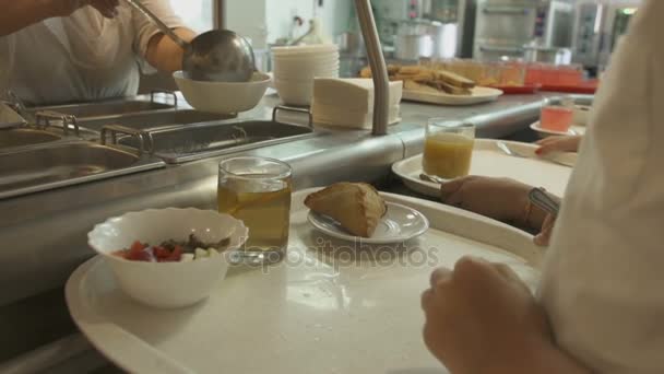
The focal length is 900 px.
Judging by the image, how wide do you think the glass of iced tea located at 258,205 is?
It measures about 7.1 cm.
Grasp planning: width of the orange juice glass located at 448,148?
The orange juice glass located at 448,148: about 6.3 cm.
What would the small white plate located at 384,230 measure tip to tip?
My estimate is 12.9 cm.
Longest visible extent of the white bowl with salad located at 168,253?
It measures roughly 13.2 cm.
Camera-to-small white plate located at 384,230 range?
I'd say 97.5 cm.
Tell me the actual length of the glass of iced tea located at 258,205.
Roughly 10.8 cm.
